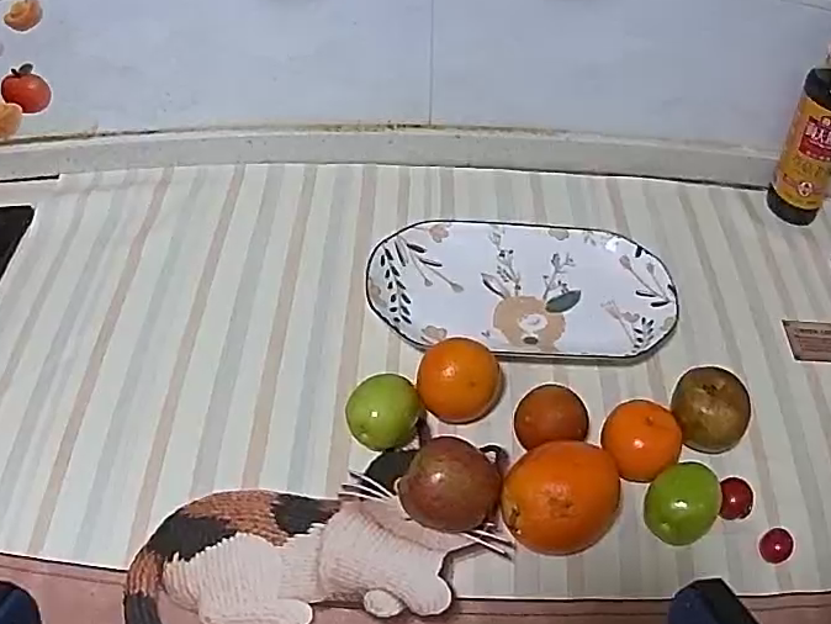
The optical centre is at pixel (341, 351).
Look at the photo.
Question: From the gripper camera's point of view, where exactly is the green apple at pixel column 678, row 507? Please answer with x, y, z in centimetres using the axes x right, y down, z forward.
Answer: 22.7, 10.1, 48.5

